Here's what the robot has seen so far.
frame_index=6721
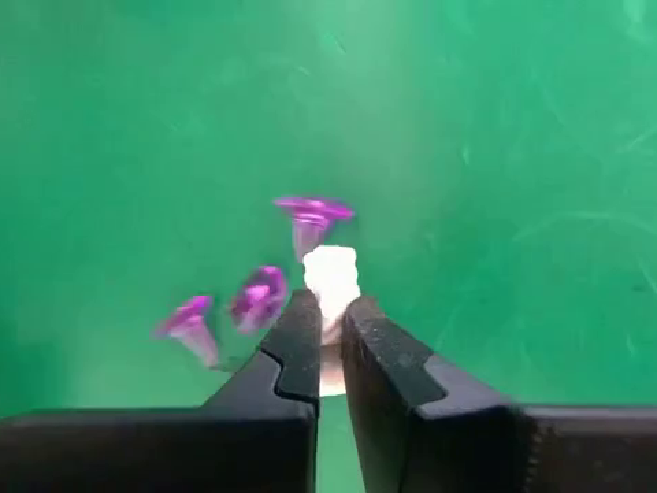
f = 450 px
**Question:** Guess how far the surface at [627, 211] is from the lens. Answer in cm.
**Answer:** 11.7cm

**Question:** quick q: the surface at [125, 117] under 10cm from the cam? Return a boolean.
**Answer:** false

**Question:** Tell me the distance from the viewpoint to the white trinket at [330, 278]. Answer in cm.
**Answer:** 11.1cm

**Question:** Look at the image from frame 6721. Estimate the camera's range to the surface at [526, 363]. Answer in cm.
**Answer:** 12.4cm

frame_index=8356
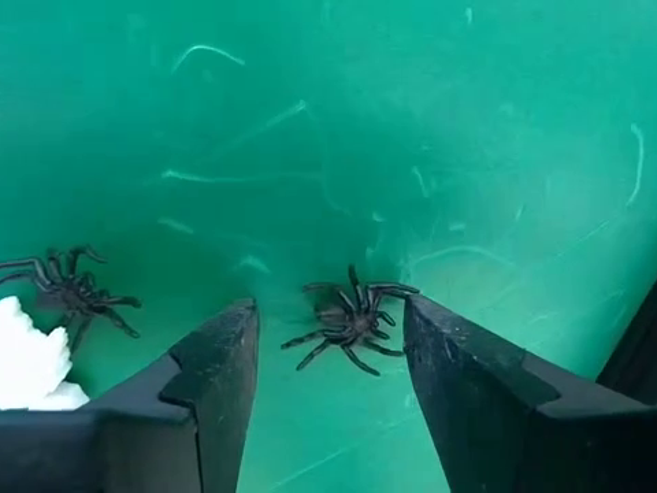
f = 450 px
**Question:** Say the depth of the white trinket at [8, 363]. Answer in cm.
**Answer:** 8.9cm

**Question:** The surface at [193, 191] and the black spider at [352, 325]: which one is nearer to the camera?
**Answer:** the surface at [193, 191]

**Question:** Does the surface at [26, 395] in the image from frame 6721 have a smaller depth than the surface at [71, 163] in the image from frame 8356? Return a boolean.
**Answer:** false

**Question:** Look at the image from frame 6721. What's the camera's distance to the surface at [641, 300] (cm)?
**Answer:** 11.7cm

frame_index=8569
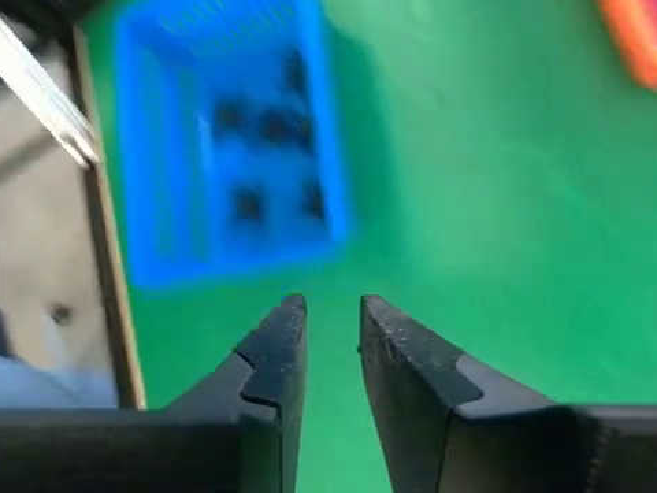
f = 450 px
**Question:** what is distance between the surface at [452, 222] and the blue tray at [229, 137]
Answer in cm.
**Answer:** 13.6cm

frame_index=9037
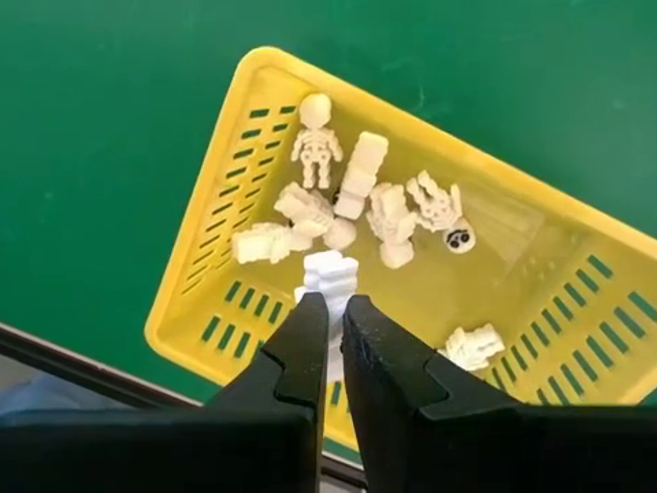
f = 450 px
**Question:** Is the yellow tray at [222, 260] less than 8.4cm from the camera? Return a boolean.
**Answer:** false

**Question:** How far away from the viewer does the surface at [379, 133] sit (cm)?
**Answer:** 17.1cm

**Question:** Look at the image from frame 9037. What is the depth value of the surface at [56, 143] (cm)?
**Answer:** 19.2cm

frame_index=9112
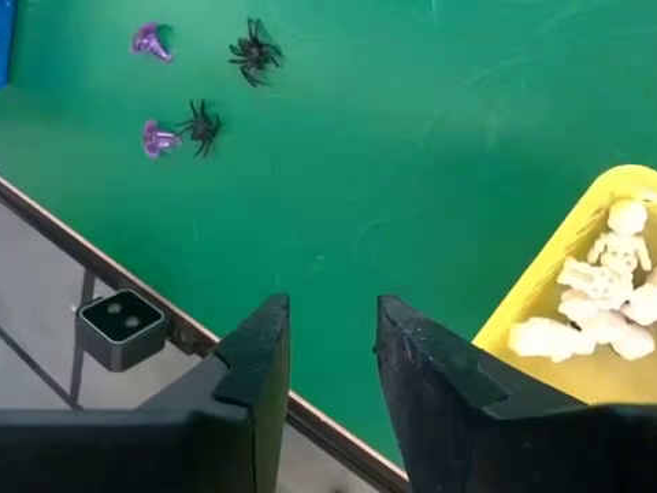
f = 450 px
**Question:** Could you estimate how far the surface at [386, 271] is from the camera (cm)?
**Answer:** 22.7cm

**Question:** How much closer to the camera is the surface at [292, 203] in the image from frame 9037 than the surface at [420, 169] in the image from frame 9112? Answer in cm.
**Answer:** 3.7cm

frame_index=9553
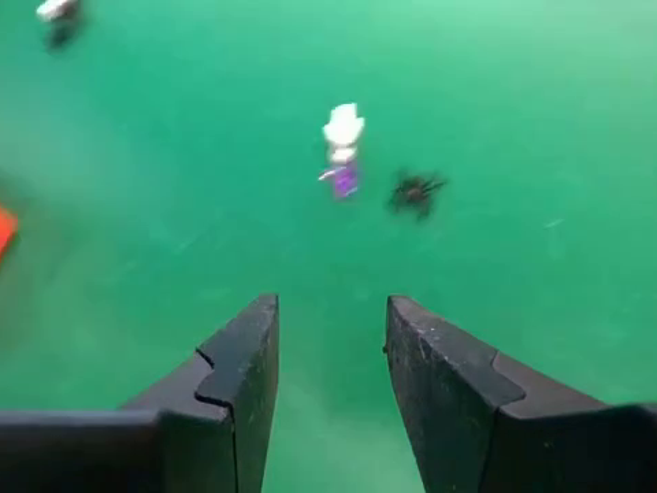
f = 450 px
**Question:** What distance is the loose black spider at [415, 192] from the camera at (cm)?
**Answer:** 25.7cm

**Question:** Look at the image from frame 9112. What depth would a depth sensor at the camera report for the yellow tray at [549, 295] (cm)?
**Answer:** 19.0cm

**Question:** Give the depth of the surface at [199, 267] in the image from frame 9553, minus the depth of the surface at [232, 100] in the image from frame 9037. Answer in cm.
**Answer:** 15.9cm

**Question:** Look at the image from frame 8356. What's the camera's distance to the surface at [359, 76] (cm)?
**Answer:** 9.1cm

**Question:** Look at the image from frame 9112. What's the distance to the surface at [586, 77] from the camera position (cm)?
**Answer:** 17.1cm

